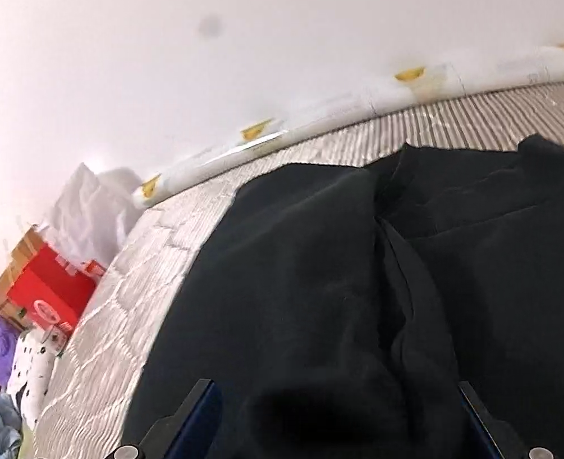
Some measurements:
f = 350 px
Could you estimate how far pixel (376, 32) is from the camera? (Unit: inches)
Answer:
15.5in
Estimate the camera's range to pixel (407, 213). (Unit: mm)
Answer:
246mm
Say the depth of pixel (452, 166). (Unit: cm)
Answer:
26.5cm
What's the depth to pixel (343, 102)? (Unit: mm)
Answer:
459mm
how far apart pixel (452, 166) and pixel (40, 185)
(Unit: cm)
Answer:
87.8cm
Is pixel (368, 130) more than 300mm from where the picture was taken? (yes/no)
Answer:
Yes
